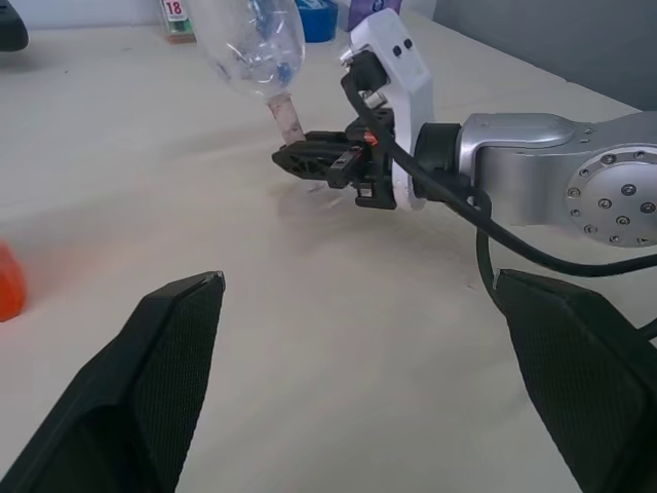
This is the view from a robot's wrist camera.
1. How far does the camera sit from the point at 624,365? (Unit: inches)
2.4
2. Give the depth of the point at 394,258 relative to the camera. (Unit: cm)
29.6
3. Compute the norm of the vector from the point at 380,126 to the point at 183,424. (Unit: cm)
18.4
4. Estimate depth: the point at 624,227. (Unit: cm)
20.3
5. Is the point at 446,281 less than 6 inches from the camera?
no
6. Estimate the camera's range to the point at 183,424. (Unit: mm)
75
